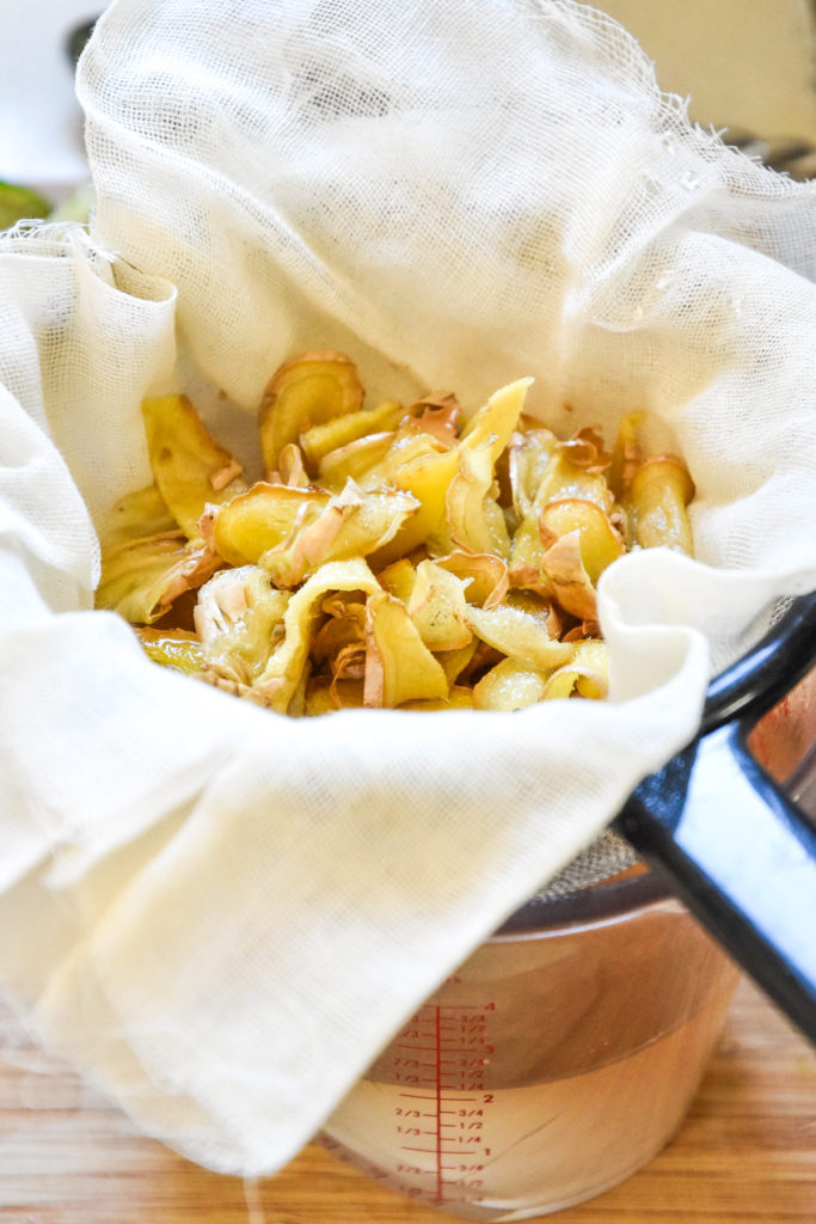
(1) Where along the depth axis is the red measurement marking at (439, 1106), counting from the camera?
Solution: That's 64.2 cm.
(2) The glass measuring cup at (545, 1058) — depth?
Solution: Approximately 63.1 cm.
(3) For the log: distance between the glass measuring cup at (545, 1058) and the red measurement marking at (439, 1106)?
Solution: Just about 4.4 cm.
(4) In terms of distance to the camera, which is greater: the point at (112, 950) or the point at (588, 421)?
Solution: The point at (588, 421) is further away.
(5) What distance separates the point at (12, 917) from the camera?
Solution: I'd estimate 54.6 cm.
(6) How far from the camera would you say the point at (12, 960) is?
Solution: Roughly 55.0 cm.
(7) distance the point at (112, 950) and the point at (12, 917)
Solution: Around 3.6 cm, point to point.
